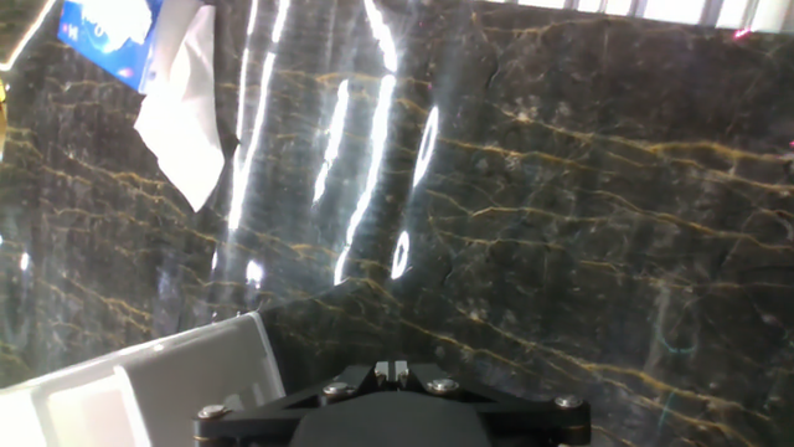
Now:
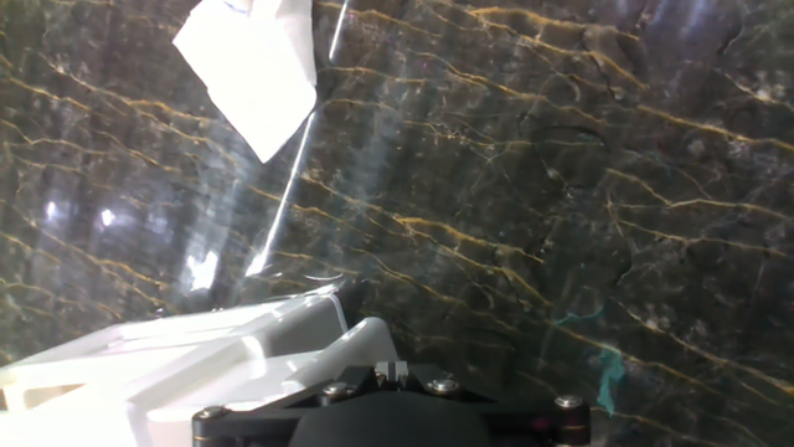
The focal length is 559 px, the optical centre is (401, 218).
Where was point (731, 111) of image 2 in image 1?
[502, 132]
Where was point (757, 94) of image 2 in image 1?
[518, 117]
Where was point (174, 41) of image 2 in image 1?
[134, 126]
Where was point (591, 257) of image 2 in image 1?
[424, 264]
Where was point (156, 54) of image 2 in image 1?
[126, 137]
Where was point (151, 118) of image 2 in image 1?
[128, 185]
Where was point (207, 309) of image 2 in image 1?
[175, 332]
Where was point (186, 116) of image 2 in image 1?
[149, 181]
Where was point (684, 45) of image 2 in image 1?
[461, 84]
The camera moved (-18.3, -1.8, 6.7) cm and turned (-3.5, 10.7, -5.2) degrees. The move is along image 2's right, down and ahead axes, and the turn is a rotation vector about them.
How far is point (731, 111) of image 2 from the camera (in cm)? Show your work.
Match in image 1: (502, 132)
Lens distortion: small
With the camera's turn undone = (502, 132) rotated by (3.5, -10.7, 5.2) degrees = (406, 103)
Parallax in x = 406 - 731 = -325 px
Pixels from centre = 406 - 401 = 5 px
Depth = (focal length * move right - pixels from centre * move ahead) / parallax = (559 * (-18.3) - 5 * 6.7) / (-325) = (-10229.7 - 33.5) / (-325) = -10263.2 / (-325) = 31.6 cm
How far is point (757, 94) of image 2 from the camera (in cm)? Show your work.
Match in image 1: (518, 117)
Lens distortion: small
With the camera's turn undone = (518, 117) rotated by (3.5, -10.7, 5.2) degrees = (423, 90)
Parallax in x = 423 - 757 = -334 px
Pixels from centre = 423 - 401 = 22 px
Depth = (focal length * move right - pixels from centre * move ahead) / parallax = (559 * (-18.3) - 22 * 6.7) / (-334) = (-10229.7 - 147.4) / (-334) = -10377.1 / (-334) = 31.1 cm
